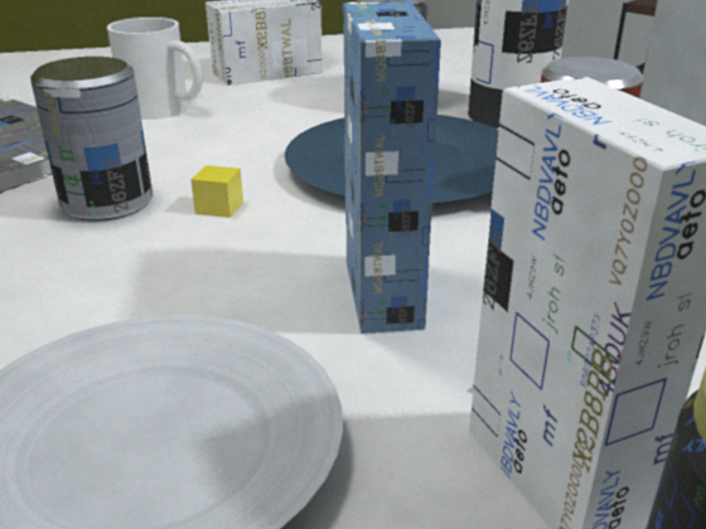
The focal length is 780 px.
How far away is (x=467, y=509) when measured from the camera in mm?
354

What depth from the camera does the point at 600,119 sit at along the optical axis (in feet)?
0.92

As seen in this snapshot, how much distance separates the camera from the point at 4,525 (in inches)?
13.11

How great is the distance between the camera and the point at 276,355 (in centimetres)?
43.6

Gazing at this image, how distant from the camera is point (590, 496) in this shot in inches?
12.25

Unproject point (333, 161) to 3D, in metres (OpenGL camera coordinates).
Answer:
(-0.017, 0.092, -0.707)

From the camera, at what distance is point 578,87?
0.31 m

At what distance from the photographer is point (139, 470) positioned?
1.220 ft

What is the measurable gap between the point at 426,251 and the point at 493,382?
0.365ft

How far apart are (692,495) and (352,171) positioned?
0.30m

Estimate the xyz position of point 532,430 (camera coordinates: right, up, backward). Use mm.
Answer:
(80, -74, -341)

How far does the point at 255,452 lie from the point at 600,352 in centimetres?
18.1

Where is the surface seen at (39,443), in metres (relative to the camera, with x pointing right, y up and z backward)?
(-0.157, -0.090, -0.389)

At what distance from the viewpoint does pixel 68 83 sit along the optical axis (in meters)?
0.56

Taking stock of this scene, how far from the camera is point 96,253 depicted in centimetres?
57.0
